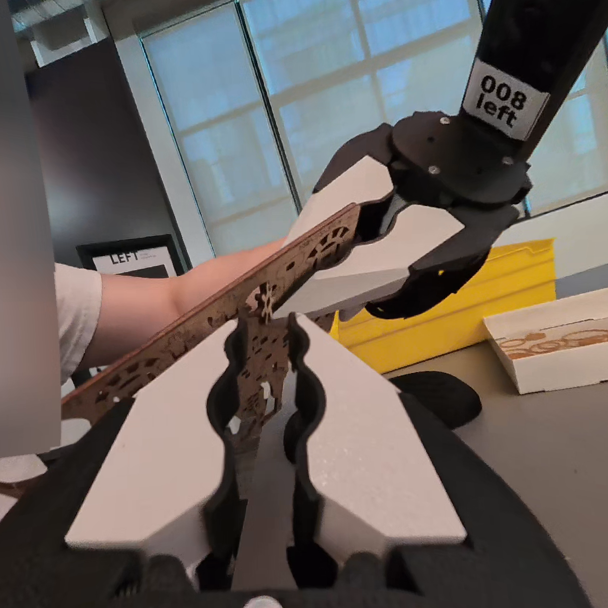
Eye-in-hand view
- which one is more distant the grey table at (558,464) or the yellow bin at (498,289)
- The yellow bin is deeper.
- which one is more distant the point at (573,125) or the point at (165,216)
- The point at (573,125) is deeper.
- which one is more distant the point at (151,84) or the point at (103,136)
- The point at (151,84) is deeper.
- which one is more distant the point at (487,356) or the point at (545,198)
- The point at (545,198) is deeper.
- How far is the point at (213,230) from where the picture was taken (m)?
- I'd say 2.99 meters.
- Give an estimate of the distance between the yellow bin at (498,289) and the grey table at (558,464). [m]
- Best guess: 0.31 meters.
